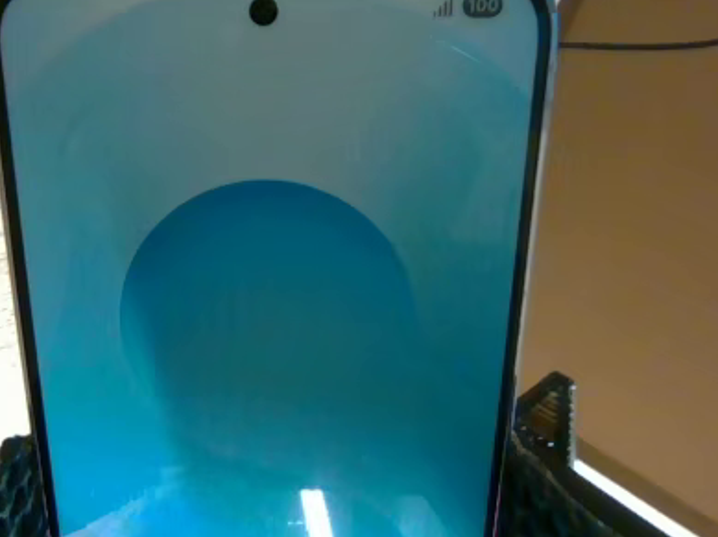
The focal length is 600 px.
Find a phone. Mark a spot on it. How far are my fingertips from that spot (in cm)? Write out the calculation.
Where the fingertips would meet: at (268, 469), depth ≈ 9.5 cm
Phone: at (266, 115), depth ≈ 7.7 cm
Forward = object depth − fingertip depth = 7.7 − 9.5 = -1.8 cm
Right of the fingertips ≈ 0.0 cm
Down from the fingertips ≈ -5.2 cm
Straight-line distance = √(forward² + right² + down²) = √((-1.8)² + 0.0² + (-5.2)²) = 5.5 cm
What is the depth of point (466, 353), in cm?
8.5
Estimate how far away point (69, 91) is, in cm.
7.7
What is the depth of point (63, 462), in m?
0.090
